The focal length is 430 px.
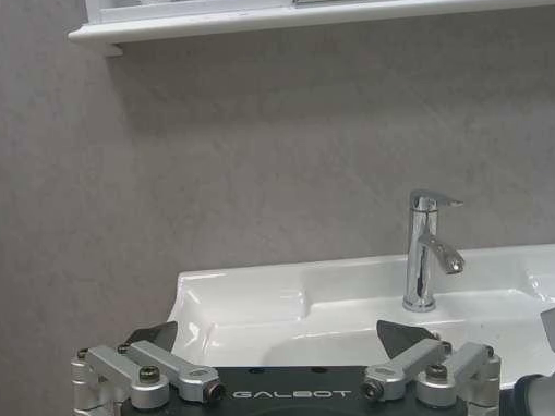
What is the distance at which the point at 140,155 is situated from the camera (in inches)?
27.43

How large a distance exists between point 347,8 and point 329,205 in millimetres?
300

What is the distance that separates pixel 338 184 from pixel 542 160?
1.102 feet

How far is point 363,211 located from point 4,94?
0.61m

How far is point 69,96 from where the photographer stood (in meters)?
0.68

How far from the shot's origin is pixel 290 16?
559mm

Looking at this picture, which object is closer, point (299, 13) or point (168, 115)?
point (299, 13)

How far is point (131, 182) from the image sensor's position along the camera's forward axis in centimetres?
70.5

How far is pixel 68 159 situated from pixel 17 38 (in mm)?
196

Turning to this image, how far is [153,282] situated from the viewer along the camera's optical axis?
74.1 cm

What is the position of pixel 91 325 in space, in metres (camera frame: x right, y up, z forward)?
(-0.339, -0.213, 0.754)

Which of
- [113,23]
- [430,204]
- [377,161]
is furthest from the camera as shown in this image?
[377,161]

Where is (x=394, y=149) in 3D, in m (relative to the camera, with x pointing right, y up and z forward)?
(0.189, 0.094, 0.712)

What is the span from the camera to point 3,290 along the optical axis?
2.412ft

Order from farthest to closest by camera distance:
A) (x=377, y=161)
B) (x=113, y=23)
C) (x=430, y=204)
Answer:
1. (x=377, y=161)
2. (x=430, y=204)
3. (x=113, y=23)

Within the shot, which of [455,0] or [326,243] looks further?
[326,243]

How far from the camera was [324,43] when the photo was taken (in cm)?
67.5

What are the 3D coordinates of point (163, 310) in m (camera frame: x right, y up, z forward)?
(-0.205, -0.185, 0.753)

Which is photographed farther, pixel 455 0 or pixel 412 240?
pixel 412 240

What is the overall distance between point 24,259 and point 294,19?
1.952 ft

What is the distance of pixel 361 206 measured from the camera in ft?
2.39

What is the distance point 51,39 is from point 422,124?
0.60 m

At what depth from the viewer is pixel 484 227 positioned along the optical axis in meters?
0.75
